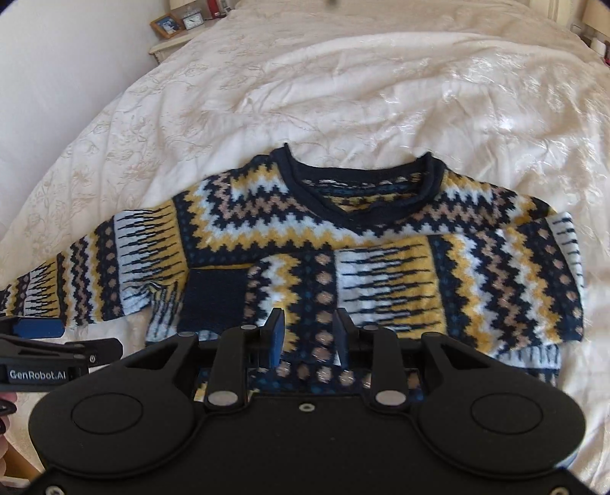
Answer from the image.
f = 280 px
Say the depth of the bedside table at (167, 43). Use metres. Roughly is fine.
About 1.18 m

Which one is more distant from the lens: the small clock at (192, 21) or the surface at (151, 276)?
The small clock at (192, 21)

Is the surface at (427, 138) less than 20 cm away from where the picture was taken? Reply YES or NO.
NO

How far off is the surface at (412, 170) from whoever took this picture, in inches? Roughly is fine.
About 12 in

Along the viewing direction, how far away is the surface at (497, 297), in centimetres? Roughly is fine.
About 21 cm

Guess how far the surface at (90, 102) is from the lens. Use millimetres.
About 1004 mm

